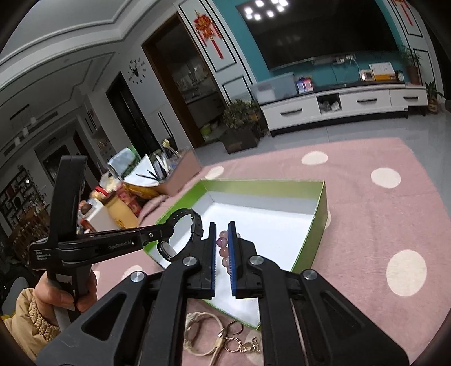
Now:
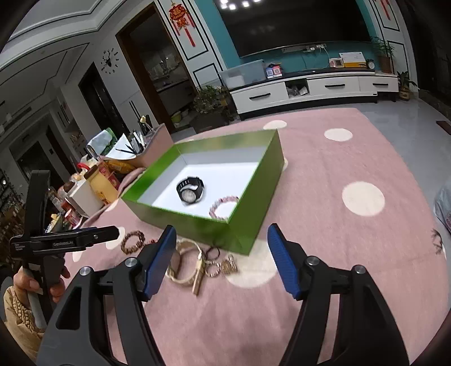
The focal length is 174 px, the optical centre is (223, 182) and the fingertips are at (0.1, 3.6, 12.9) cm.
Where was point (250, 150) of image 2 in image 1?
[289, 199]
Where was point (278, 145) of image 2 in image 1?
[324, 199]
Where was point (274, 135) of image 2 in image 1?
[322, 189]
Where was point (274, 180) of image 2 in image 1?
[317, 243]
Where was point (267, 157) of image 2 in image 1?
[315, 220]
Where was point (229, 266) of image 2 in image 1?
[251, 349]
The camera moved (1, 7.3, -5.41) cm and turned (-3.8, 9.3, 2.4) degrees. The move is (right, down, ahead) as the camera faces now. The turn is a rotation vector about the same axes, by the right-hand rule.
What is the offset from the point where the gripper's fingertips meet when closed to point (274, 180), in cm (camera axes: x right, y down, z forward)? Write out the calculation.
Match in image 1: (317, 243)
Lens distortion: too large to triangulate
Depth: about 27.2 cm
Right of the camera: about 8.3 cm
Down from the camera: about -0.5 cm
From the fingertips = (right, down, depth) - fingertips = (8.3, -0.5, 27.2) - (0.1, 3.6, 12.9) = (8.2, -4.1, 14.3) cm
Between the fingers? no
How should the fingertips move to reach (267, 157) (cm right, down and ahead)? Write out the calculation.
Match in image 1: (315, 220)
Lens distortion: too large to triangulate
Depth: about 24.3 cm
Right of the camera: about 6.3 cm
Down from the camera: about -3.7 cm
From the fingertips = (right, down, depth) - fingertips = (6.3, -3.7, 24.3) - (0.1, 3.6, 12.9) = (6.2, -7.3, 11.4) cm
Between the fingers? no
